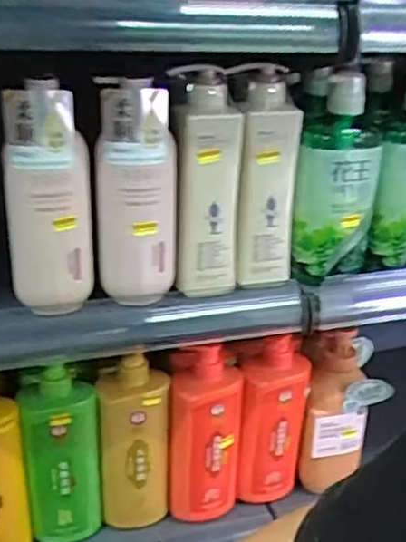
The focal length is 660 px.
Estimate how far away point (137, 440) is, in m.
0.77
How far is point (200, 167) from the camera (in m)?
0.64
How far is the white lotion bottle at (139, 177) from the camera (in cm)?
62.3
